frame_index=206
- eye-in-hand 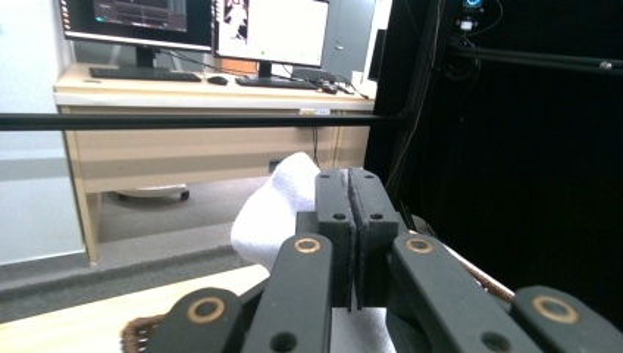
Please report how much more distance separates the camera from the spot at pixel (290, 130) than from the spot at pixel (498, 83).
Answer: 0.31 meters
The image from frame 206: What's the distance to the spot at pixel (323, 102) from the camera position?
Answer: 1.55 meters
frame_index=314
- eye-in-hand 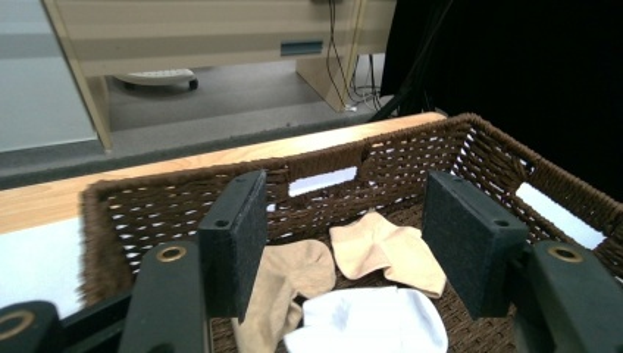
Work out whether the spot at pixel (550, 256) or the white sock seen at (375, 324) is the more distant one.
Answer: the white sock seen at (375, 324)
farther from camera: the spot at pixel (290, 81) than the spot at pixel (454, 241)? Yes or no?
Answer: yes
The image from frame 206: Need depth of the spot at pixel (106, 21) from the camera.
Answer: 1.39 meters
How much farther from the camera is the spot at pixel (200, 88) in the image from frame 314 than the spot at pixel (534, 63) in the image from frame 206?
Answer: 0.75 meters
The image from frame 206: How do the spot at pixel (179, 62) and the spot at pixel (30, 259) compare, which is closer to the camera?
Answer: the spot at pixel (30, 259)
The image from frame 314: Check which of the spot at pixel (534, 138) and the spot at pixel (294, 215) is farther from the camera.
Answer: the spot at pixel (534, 138)
